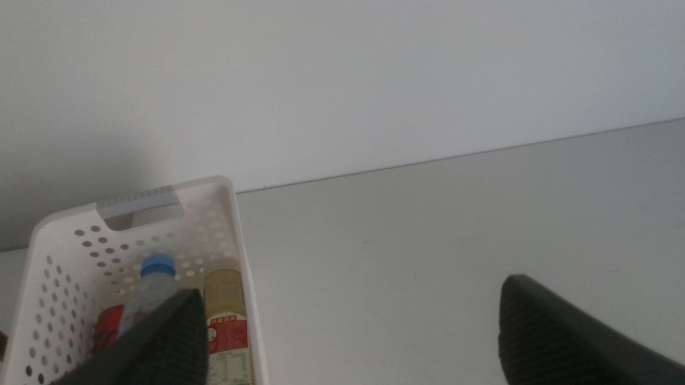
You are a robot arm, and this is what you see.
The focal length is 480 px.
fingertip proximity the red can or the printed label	the printed label
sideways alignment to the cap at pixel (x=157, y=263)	left by 0.19m
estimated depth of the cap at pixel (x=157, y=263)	0.48m
